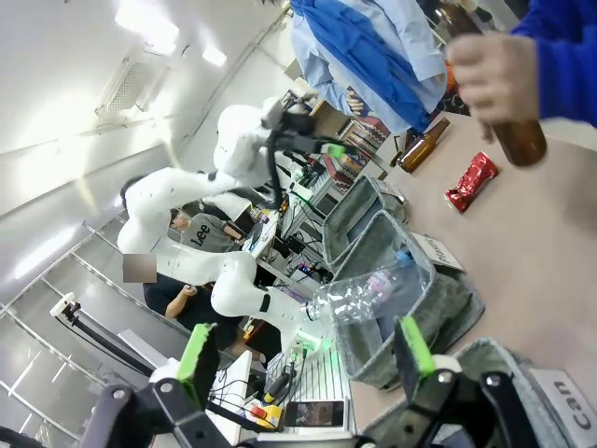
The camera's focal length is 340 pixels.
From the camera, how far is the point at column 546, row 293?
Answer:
about 352 mm
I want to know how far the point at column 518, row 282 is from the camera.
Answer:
about 407 mm
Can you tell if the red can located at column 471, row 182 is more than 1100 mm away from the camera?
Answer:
no
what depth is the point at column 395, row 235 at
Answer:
about 695 mm
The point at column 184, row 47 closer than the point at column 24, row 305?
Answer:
no
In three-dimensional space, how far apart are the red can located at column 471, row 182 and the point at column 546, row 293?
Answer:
about 300 mm
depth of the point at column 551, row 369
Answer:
about 284 mm
